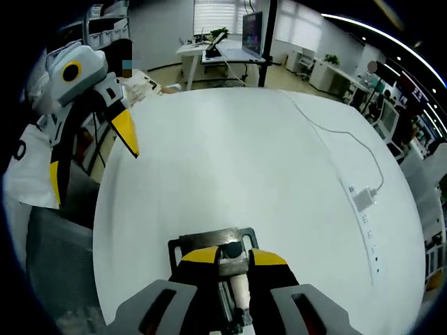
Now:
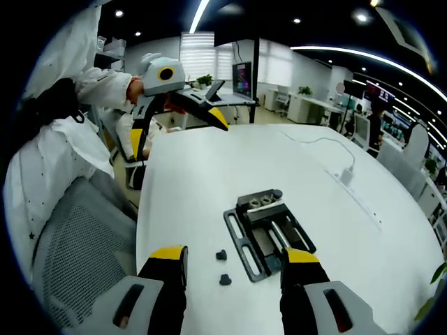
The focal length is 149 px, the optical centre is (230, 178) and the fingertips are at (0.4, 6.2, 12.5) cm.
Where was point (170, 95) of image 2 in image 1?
[89, 94]
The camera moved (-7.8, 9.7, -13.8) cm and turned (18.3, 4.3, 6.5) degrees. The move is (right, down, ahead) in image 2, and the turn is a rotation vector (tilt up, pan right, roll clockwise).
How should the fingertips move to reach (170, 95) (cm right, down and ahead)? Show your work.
In image 1: (89, 94)
Lens distortion: too large to triangulate
Depth ≈ 22.6 cm
Right of the camera ≈ -10.9 cm
Down from the camera ≈ -15.2 cm
Offset = (right, down, depth) − fingertips = (-10.9, -15.2, 22.6) − (0.4, 6.2, 12.5) = (-11.3, -21.4, 10.1) cm
Between the fingers? no
